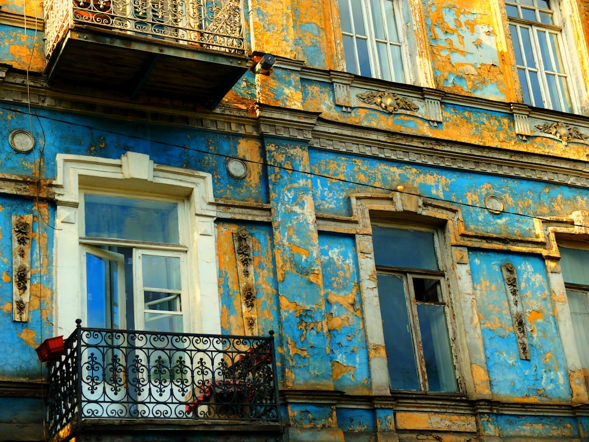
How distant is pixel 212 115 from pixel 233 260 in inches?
64.0

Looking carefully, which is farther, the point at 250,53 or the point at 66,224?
the point at 250,53

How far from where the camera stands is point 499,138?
12377mm

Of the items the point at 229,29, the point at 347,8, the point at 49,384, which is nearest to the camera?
the point at 49,384

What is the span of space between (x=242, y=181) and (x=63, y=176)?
189cm

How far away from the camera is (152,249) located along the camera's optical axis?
10.0 meters

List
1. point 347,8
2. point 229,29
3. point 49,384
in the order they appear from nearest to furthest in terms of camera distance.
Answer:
point 49,384
point 229,29
point 347,8

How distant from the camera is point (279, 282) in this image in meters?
10.2

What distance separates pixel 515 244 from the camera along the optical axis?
38.5 feet

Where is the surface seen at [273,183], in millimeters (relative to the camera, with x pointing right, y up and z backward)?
(-218, 388, -10642)

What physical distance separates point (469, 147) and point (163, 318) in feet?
14.4

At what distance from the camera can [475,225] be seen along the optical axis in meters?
11.7

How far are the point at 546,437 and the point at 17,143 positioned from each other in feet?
20.4

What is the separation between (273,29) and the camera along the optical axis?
37.6 ft

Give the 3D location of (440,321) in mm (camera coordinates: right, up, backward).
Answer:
(1612, -1107, -11193)

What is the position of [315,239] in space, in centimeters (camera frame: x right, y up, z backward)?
(22, -19, -1053)

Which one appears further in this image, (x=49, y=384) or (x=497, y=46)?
(x=497, y=46)

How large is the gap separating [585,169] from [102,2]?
6.33 metres

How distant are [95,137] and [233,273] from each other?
192 cm

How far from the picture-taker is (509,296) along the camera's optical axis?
11.4 m

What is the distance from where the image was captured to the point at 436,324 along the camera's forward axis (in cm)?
1117

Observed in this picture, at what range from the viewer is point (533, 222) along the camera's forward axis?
1204 centimetres
